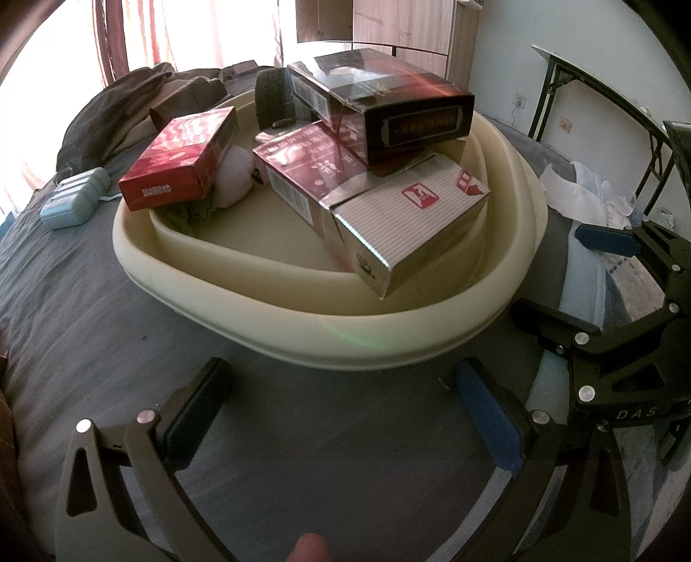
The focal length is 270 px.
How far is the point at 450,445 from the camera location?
9.2 centimetres

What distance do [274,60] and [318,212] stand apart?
7.054 feet

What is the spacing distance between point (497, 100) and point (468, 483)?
219.4 cm

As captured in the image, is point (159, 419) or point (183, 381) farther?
point (183, 381)

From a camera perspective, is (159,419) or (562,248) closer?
(159,419)

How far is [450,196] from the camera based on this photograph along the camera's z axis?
3.31 inches

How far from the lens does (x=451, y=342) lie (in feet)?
0.254

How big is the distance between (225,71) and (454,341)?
1.714ft

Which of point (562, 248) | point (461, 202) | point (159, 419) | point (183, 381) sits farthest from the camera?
point (562, 248)

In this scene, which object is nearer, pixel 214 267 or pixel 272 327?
pixel 272 327

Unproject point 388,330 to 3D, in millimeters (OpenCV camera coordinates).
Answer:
(13, 13, 74)

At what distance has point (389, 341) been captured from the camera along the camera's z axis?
0.241ft

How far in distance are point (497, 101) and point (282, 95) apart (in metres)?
2.079

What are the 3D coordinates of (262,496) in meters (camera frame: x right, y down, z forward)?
(-0.033, 0.089, 0.081)

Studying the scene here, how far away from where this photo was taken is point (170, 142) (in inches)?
4.66

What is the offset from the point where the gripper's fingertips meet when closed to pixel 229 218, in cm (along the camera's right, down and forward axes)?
(-7.0, -7.6, 2.1)

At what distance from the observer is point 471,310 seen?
7.7cm

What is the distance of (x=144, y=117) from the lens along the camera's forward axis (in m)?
0.230

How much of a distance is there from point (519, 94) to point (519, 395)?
2.115m

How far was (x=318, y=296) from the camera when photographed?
9.2 centimetres

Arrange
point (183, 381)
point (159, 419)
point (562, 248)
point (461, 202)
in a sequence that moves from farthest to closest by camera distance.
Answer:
point (562, 248) > point (183, 381) > point (461, 202) > point (159, 419)

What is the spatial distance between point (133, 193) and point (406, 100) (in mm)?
140

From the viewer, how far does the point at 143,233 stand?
0.116 m

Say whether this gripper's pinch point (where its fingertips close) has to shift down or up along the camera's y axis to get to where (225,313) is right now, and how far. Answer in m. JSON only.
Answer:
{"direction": "up", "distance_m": 0.026}

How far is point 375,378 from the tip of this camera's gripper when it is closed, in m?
0.025

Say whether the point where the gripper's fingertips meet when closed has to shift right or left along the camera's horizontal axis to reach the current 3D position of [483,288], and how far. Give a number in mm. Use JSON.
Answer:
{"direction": "right", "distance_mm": 48}

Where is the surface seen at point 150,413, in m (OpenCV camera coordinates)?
(-0.064, 0.043, 0.063)
